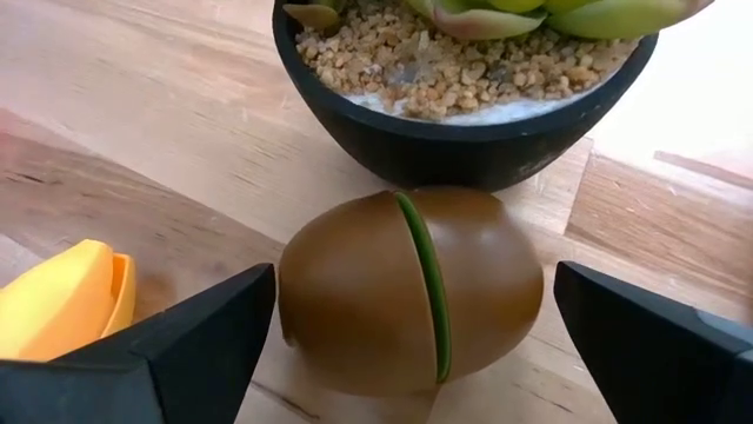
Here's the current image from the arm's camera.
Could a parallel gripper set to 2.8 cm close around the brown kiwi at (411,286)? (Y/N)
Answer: N
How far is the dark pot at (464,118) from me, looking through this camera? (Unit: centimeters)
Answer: Maybe 8.2 cm.
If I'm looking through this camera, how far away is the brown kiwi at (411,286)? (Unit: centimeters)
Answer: Maybe 7.7 cm.
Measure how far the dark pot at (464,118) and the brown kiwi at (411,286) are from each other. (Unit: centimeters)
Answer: I get 3.7 cm.
